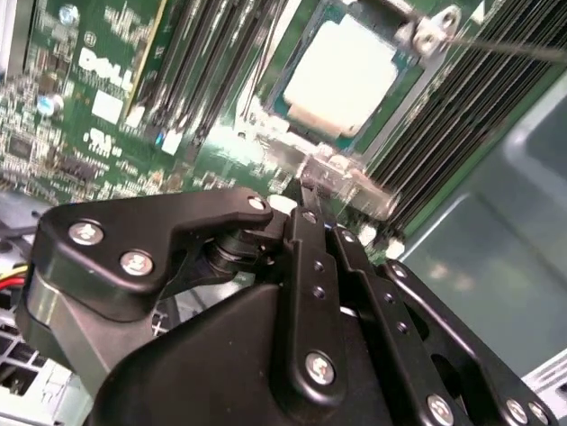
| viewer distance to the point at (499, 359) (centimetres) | 10.0 |
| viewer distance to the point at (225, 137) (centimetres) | 18.7 |
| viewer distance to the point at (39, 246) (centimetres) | 6.8 |
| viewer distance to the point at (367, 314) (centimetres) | 9.3 |
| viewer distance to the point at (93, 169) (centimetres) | 19.6 |
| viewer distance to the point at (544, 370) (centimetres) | 12.5 |
